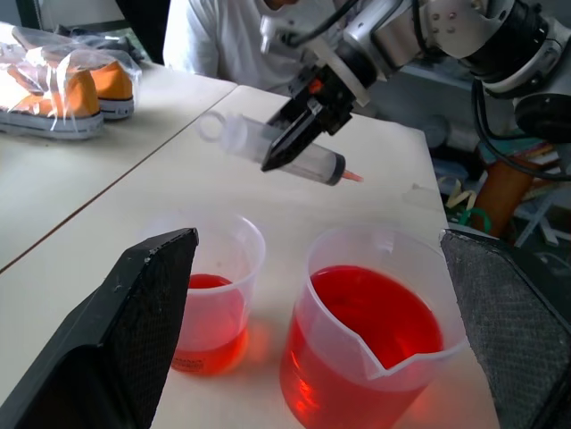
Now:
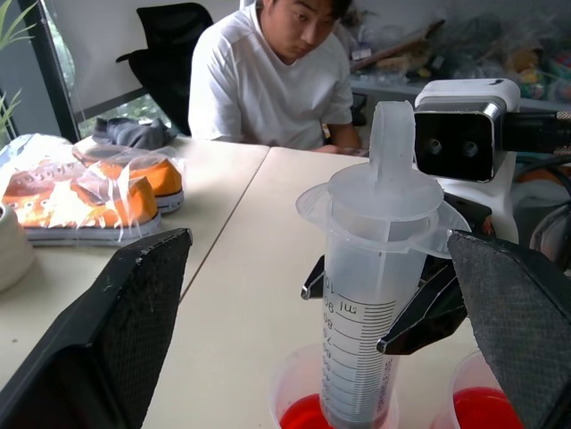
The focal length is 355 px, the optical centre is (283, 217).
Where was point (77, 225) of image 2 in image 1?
[8, 109]
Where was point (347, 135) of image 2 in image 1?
hidden
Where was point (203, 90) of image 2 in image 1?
[181, 20]
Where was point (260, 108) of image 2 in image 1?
[238, 51]
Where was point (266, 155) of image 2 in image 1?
[231, 91]
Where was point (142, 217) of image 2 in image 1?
[79, 111]
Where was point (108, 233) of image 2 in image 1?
[42, 122]
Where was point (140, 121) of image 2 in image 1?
[107, 37]
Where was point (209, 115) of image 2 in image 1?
[183, 48]
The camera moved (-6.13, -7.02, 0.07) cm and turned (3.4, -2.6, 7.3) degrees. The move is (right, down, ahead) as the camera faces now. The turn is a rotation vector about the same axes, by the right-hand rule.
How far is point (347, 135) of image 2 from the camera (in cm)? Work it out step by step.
Match in image 1: hidden, so can't triangulate
Depth by eye ~ 112.2 cm
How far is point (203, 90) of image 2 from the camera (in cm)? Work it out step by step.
Match in image 1: (181, 20)
Lens distortion: small
With the camera's turn undone = (181, 20) rotated by (-3.4, 2.6, -7.3) degrees = (179, 62)
Disparity in y = 62 - 90 = -28 px
Pixels from centre = 62 - 217 = -155 px
Depth = (focal length * move down - pixels from centre * move ahead) / disparity = (355 * (-7.02) - (-155) * 0.07) / (-28) = (-2492.1 - (-10.85)) / (-28) = -2481.25 / (-28) = 88.6 cm
